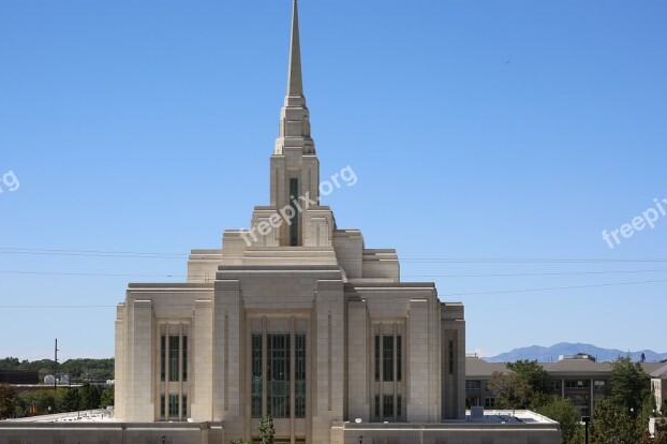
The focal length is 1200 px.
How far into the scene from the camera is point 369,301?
71.1m

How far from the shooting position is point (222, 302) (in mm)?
69079

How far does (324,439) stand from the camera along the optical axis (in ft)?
226

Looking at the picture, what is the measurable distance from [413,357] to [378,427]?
17.3 ft

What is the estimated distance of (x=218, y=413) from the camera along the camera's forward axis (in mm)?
68950

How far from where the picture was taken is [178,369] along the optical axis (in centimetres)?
7117

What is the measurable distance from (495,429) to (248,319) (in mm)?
15609

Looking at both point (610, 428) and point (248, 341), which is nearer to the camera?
point (610, 428)

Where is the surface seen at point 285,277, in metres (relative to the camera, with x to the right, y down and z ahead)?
(-2.78, 3.21, 69.69)

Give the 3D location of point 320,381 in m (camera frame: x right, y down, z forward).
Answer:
(-0.78, 9.21, 69.20)

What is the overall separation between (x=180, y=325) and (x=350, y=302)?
33.4 feet

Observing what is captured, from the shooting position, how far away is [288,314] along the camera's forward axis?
7021 cm

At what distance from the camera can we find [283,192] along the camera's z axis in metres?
79.5

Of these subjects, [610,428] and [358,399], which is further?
[358,399]

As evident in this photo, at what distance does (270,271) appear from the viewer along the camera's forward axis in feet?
229

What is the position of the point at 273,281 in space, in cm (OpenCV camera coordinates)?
(-346, 346, 6968)

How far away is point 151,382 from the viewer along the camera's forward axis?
7065 cm

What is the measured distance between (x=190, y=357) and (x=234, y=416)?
477 cm

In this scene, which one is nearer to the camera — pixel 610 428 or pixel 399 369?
pixel 610 428

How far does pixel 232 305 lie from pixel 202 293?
3.10 meters

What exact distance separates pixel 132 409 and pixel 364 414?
13.7m
